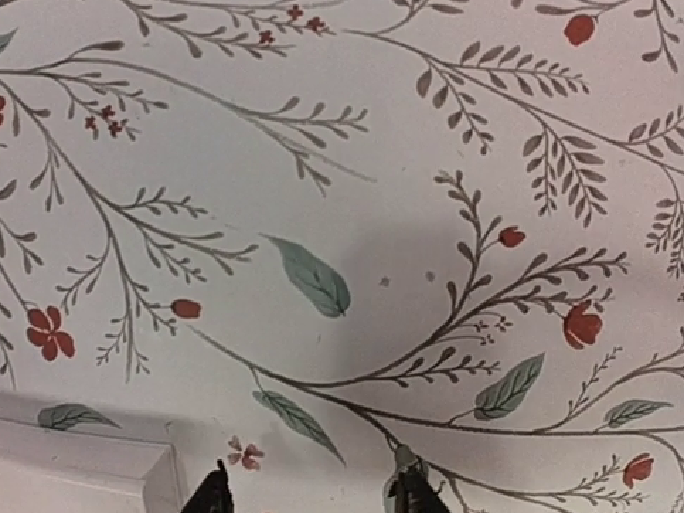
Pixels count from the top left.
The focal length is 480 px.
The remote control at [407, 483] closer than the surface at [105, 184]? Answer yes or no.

yes

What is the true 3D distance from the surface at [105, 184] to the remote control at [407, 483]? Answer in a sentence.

It comes to 4.2 inches.

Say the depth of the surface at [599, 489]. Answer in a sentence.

It's 4.9 inches away.

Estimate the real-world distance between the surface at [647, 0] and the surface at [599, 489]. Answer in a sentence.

It's about 5.8 inches.

